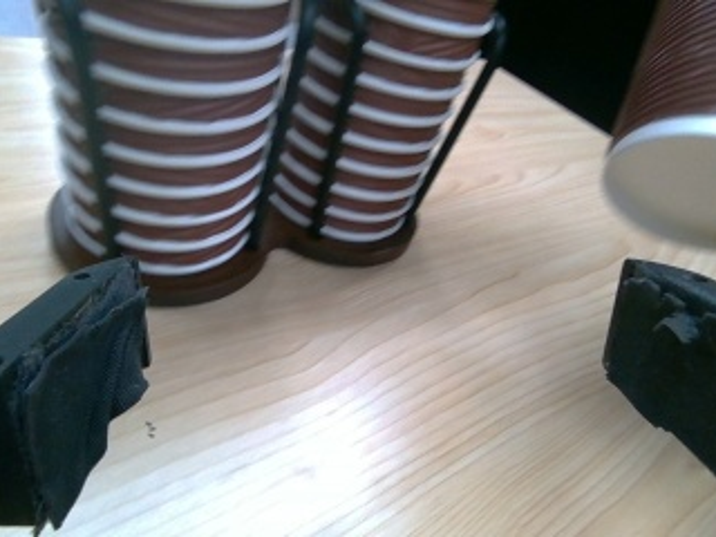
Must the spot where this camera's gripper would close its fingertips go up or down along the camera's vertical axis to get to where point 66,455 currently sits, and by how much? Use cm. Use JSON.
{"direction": "down", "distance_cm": 1.8}

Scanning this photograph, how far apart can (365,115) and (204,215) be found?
0.09 m

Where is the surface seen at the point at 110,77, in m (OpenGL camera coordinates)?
(-0.077, 0.060, -0.146)

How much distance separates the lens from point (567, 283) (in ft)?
1.05

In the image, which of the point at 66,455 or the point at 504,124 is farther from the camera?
the point at 504,124

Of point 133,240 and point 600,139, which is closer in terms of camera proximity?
point 133,240

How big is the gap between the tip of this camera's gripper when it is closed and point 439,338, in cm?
14.3

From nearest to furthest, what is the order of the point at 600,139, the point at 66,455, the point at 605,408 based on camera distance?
the point at 66,455
the point at 605,408
the point at 600,139

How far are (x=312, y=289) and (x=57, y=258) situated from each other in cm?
12.0

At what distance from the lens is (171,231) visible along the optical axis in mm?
194

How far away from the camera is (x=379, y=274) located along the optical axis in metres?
0.27

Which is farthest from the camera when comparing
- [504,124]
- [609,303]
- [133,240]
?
[504,124]

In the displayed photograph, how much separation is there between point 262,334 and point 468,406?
9.8 cm

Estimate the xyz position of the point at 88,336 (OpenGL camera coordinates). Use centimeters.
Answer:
(-3.9, -1.0, -6.8)

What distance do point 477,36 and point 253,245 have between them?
0.457 ft

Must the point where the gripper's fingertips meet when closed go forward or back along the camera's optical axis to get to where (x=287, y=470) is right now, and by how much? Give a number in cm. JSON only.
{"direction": "forward", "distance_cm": 6.0}

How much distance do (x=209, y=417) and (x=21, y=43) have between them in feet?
1.14

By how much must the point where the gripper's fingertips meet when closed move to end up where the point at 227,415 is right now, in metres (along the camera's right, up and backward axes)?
(-0.052, -0.049, -0.069)

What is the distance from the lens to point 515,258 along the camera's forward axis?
1.072 ft

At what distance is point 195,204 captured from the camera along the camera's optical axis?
18.9cm

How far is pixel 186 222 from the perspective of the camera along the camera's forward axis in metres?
0.19

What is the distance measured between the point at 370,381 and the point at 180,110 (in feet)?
0.44

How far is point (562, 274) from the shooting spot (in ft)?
1.08

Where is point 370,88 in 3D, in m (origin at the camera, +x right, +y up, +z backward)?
(0.005, 0.078, -0.211)

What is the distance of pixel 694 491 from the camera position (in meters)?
0.22

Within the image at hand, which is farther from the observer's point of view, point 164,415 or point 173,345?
point 173,345

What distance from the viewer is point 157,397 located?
0.590 ft
